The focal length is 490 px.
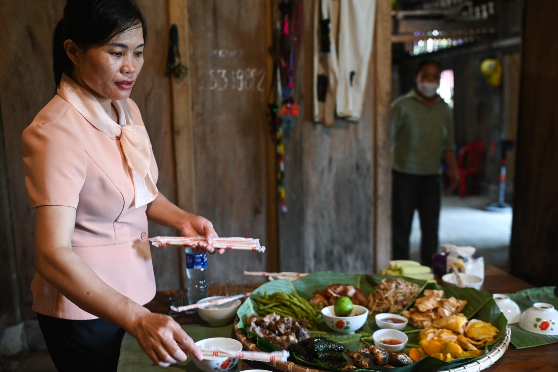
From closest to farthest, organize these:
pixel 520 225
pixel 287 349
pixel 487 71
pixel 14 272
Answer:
1. pixel 287 349
2. pixel 14 272
3. pixel 520 225
4. pixel 487 71

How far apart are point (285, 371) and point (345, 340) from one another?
353mm

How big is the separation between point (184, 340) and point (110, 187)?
58cm

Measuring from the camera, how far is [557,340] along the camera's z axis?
5.50ft

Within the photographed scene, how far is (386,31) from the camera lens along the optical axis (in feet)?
12.2

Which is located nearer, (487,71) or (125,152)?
(125,152)

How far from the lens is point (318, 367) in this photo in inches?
55.3

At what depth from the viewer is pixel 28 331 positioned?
3.46m

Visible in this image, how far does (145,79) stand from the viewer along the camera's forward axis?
3379 millimetres

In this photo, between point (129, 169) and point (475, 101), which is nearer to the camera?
point (129, 169)

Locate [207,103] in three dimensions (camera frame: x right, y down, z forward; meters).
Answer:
(-0.51, -0.59, 3.50)

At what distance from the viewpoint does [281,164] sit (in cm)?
357

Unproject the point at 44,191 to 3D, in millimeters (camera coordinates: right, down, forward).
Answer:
(-621, 13, 1297)

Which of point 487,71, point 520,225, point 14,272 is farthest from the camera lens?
point 487,71

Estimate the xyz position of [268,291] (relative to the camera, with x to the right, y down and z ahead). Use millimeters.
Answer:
(-43, 433, 2007)

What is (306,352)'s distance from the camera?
4.86 feet

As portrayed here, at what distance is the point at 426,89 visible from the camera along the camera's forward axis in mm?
4414

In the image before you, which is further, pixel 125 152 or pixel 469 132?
pixel 469 132

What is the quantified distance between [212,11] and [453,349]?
2.78 metres

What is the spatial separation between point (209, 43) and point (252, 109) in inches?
21.6

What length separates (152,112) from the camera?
3.43 meters

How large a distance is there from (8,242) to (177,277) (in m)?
1.15

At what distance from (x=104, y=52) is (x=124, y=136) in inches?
10.9
